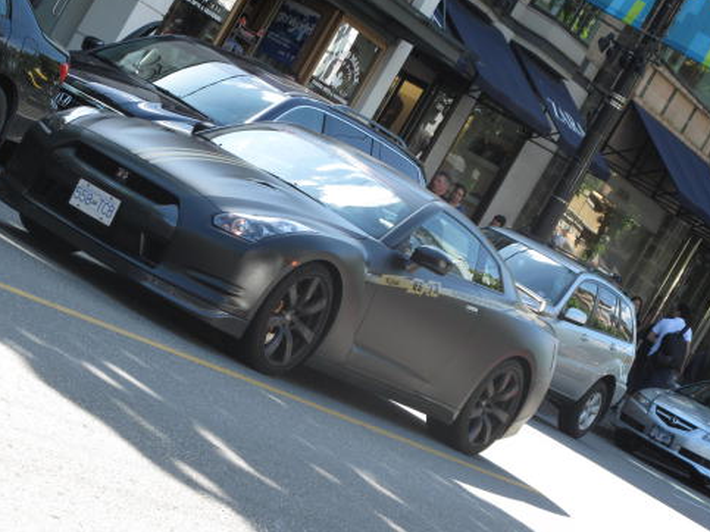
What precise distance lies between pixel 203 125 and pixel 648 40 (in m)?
10.3

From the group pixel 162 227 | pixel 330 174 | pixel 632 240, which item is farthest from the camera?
pixel 632 240

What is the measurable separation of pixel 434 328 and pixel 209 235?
6.98 feet

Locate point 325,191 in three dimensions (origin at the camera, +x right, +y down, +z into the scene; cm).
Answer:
(-20, -50, 1022)

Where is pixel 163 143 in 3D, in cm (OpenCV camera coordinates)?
(-122, -78, 968)

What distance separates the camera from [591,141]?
2062 cm

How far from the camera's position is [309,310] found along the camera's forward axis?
30.8 feet

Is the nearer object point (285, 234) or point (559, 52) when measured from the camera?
point (285, 234)

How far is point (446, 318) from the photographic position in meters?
10.4

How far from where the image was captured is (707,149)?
3626 cm

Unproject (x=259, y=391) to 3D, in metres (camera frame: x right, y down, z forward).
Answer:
(-0.56, 0.73, 8.83)

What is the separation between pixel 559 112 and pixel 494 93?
9.81ft

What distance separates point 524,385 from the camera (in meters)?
11.4

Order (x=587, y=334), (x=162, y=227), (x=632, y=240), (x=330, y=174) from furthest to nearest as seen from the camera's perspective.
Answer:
(x=632, y=240)
(x=587, y=334)
(x=330, y=174)
(x=162, y=227)

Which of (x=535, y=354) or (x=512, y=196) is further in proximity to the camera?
(x=512, y=196)

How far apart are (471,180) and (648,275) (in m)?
8.45

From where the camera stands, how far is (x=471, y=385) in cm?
1084

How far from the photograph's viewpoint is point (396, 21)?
958 inches

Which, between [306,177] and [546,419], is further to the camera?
[546,419]

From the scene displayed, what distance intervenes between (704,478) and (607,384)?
2363 millimetres

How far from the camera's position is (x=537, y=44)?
2917cm

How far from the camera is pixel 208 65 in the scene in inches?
555

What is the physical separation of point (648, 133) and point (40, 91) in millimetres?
21291
